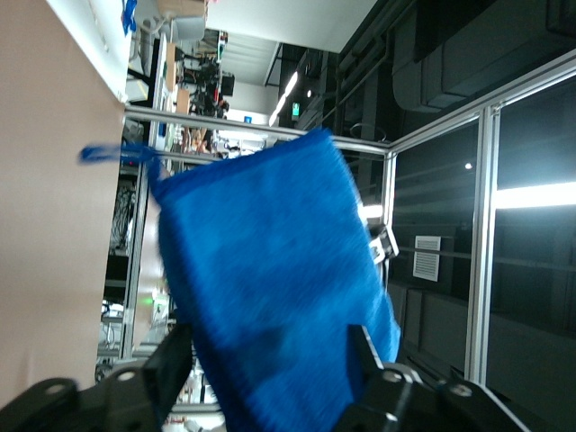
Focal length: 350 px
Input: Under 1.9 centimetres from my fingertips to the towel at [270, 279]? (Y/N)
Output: N
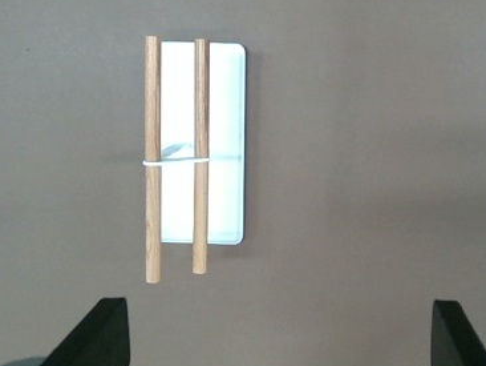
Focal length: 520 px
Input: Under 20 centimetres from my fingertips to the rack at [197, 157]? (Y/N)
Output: N
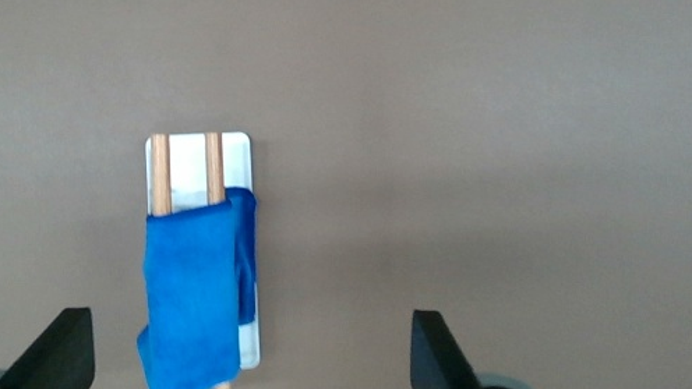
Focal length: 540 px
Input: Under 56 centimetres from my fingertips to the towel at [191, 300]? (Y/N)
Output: Y
